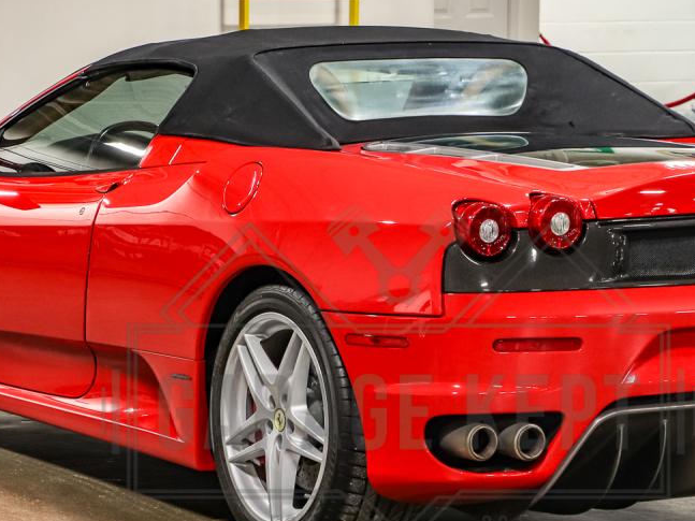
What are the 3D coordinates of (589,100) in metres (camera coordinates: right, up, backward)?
(0.65, 0.43, -4.83)

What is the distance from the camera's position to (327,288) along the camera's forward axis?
391 centimetres

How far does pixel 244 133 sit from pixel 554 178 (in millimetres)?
922

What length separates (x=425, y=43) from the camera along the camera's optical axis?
491 centimetres

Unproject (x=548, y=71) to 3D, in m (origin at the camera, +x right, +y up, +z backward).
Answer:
(0.54, 0.51, -4.89)

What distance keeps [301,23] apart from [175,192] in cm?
738

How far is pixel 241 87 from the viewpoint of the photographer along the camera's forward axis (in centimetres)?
456

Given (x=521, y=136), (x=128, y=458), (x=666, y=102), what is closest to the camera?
(x=521, y=136)

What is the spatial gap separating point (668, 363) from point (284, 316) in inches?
34.5

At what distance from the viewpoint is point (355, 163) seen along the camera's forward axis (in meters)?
4.07

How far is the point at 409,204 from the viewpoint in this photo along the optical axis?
3.83 m

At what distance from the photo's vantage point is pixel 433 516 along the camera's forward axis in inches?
178

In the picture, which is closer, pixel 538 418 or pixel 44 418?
pixel 538 418

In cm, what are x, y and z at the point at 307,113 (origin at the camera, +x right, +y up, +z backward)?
(-10, 35, -437)

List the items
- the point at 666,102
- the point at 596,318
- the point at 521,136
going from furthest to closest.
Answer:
1. the point at 666,102
2. the point at 521,136
3. the point at 596,318

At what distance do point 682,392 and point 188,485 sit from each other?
1700 millimetres

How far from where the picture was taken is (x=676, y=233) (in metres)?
3.82

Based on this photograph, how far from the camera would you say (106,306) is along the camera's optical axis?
15.2 feet

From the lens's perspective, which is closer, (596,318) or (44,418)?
(596,318)

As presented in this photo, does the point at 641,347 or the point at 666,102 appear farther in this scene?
the point at 666,102

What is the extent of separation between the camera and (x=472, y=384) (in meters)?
3.72

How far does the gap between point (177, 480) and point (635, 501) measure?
1571 millimetres
